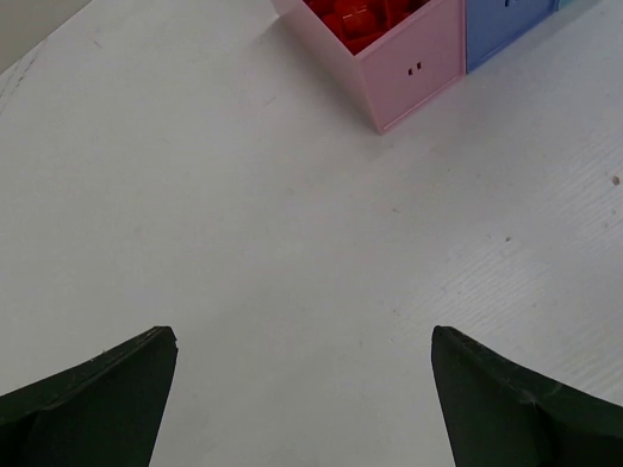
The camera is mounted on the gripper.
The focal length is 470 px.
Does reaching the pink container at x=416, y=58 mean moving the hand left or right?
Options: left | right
right
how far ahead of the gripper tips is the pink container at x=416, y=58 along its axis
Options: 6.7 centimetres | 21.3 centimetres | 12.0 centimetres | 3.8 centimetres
21.3 centimetres
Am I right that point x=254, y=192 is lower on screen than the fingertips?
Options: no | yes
no
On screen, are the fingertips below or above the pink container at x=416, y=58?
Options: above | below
below
